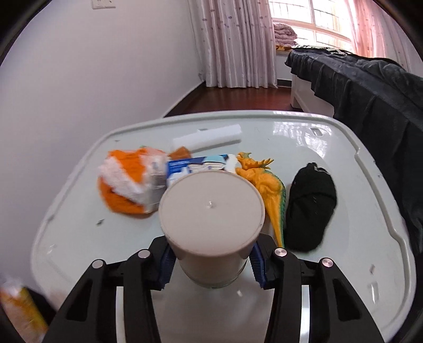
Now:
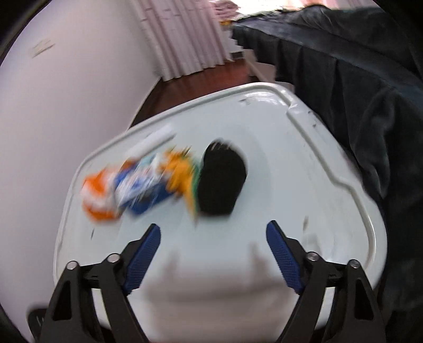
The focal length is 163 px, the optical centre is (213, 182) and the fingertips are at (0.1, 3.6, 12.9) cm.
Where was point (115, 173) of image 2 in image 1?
[159, 158]
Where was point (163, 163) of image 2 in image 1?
[238, 167]
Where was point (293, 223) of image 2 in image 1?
[362, 267]
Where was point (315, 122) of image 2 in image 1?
[379, 173]
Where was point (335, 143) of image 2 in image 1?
[392, 198]
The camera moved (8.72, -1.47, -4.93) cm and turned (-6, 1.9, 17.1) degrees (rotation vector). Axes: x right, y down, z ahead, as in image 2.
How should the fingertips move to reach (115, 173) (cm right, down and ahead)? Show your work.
Same point in image 1: (159, 158)
Lens distortion: too large to triangulate
Estimated depth ≈ 23.5 cm
Right of the camera ≈ -16.2 cm
Down from the camera ≈ -1.6 cm
From the fingertips = (right, down, depth) - fingertips = (-16.2, -1.6, 23.5) - (0.1, 3.6, 12.9) = (-16.3, -5.2, 10.6) cm
Would the fingertips close on that exact spot? no
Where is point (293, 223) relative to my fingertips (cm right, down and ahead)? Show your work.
Same point in image 1: (362, 267)
Lens distortion: too large to triangulate
Estimated depth ≈ 16.0 cm
Right of the camera ≈ 8.8 cm
Down from the camera ≈ 4.4 cm
From the fingertips = (right, down, depth) - fingertips = (8.8, 4.4, 16.0) - (0.1, 3.6, 12.9) = (8.7, 0.8, 3.1) cm
Would the fingertips close on that exact spot? no
